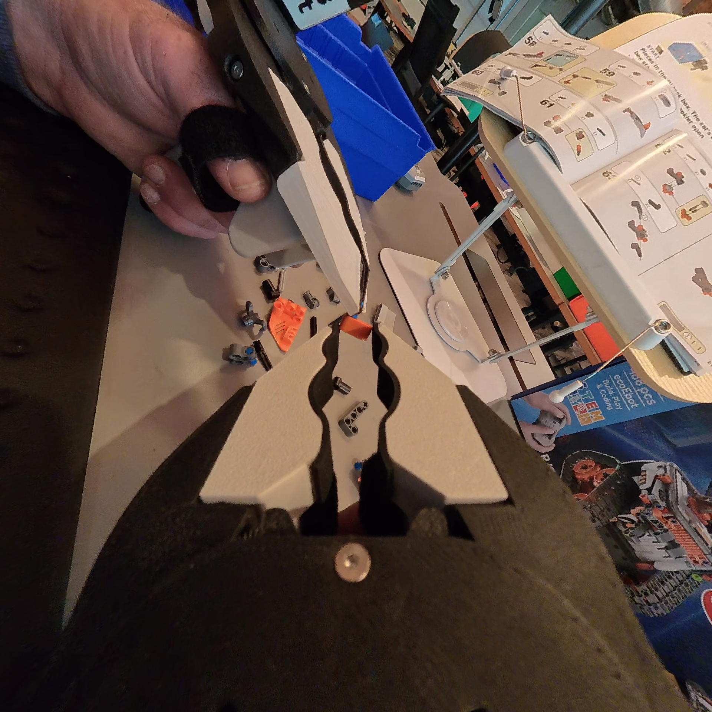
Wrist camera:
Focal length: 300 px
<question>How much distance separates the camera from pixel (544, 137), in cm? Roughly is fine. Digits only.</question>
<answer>25</answer>
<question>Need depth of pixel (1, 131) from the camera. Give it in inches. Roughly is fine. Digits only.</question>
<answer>6</answer>
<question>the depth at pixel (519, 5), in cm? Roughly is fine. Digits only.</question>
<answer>487</answer>
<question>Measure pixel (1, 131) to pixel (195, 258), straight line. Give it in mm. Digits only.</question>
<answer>101</answer>
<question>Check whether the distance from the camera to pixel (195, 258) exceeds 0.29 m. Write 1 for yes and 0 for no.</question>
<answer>0</answer>
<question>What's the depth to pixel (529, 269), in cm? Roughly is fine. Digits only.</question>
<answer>175</answer>
